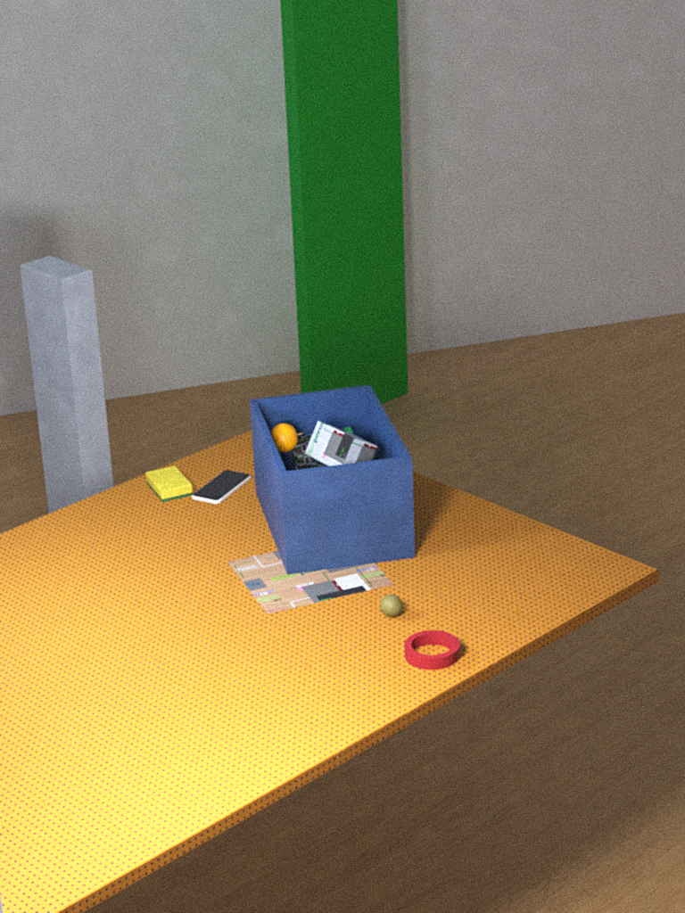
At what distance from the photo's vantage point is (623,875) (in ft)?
13.615

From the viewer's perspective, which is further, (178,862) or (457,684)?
(178,862)

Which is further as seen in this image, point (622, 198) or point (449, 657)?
point (622, 198)

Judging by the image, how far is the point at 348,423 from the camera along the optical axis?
13.683 ft

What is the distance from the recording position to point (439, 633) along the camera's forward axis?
141.44 inches

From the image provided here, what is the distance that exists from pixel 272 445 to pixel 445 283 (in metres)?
2.977

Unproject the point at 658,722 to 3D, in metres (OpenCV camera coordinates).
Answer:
(0.756, 0.636, 4.673)

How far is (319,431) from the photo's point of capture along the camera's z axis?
3979 millimetres

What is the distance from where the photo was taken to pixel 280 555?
3933 mm

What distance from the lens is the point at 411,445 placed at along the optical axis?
242.36 inches

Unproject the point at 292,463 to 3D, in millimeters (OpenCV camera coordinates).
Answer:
(-108, 14, 4182)

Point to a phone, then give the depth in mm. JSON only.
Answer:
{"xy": [221, 487], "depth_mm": 4223}

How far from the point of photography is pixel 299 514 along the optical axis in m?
3.819

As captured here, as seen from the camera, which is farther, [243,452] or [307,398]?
[243,452]

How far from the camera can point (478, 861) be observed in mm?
4212

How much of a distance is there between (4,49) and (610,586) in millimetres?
3120

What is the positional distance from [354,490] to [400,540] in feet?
0.496

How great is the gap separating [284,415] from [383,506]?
1.292 ft

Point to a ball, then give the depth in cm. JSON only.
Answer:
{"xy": [391, 605], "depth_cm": 367.7}
